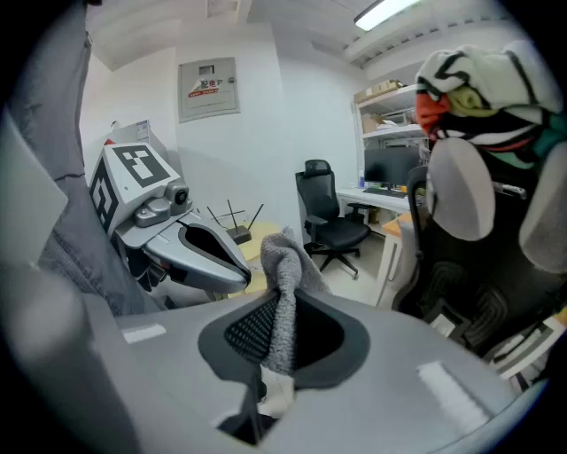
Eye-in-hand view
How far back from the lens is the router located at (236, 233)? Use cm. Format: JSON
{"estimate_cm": 72.5}

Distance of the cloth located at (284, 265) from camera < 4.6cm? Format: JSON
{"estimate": false}

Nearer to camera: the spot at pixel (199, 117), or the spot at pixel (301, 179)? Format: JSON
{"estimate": "spot at pixel (199, 117)"}

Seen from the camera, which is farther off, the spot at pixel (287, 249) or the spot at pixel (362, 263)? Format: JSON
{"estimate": "spot at pixel (362, 263)"}

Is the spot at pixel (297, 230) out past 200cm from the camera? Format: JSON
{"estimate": false}

